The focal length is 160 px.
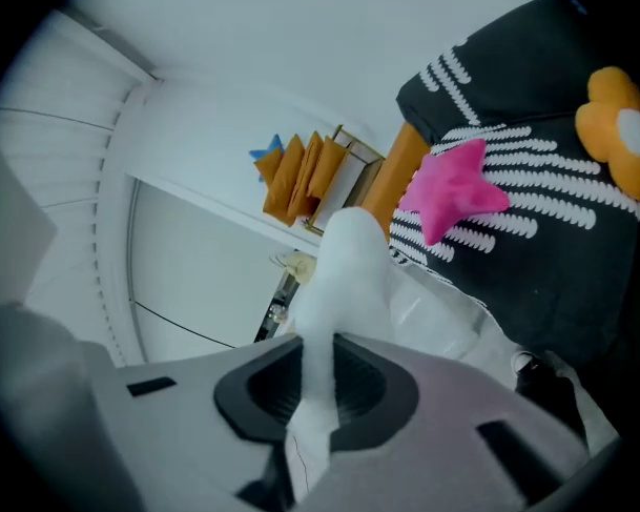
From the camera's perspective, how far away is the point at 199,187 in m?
1.07

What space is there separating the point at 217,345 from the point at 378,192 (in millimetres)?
2575

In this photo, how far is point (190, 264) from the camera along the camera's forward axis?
1.40 metres

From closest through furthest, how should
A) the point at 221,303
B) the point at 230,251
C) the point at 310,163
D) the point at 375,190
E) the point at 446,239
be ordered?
1. the point at 446,239
2. the point at 375,190
3. the point at 310,163
4. the point at 230,251
5. the point at 221,303

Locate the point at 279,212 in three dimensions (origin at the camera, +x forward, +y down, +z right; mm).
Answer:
(940, -265, -252)

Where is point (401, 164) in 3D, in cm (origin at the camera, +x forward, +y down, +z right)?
(58.3, -39.4, 35.2)

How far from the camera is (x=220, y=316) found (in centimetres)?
167.4

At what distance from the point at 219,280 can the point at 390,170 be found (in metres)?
1.74

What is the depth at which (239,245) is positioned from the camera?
4.542 ft

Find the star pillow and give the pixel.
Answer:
(455, 189)

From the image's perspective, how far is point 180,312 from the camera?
1601 millimetres

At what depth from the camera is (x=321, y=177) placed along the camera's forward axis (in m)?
0.87

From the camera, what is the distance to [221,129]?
919 millimetres

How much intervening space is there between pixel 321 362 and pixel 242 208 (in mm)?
1350

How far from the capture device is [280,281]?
158.4cm

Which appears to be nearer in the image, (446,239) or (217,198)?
(446,239)

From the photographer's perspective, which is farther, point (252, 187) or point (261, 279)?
point (261, 279)

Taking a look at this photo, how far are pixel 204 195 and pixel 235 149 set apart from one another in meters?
0.45

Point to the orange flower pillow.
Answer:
[621, 131]
